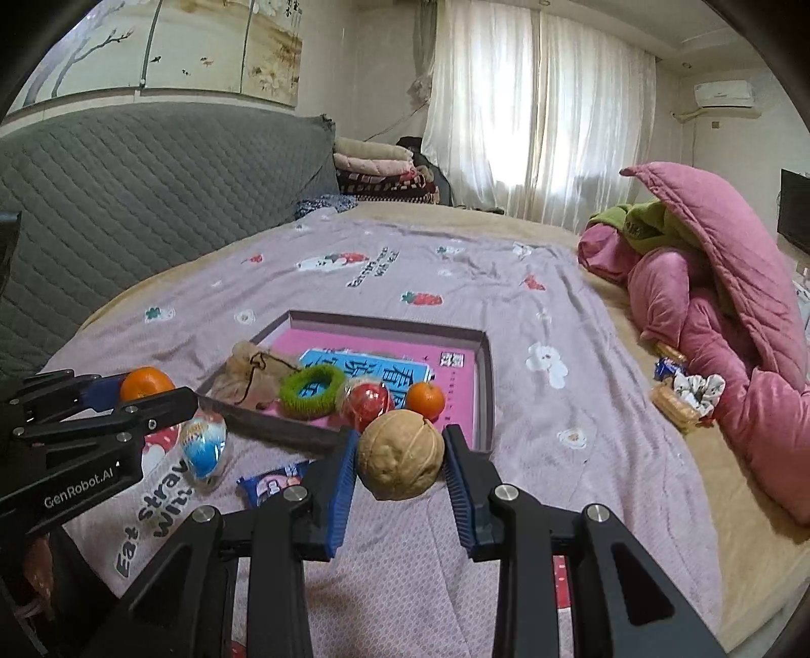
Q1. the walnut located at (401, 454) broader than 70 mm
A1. no

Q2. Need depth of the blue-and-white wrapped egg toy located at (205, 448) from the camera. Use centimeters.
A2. The camera is 21.9 cm from the blue-and-white wrapped egg toy located at (205, 448).

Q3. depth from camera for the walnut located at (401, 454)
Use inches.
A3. Around 3.9 in.

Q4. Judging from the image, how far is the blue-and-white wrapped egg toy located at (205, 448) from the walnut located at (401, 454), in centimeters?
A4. Around 21.2 cm.

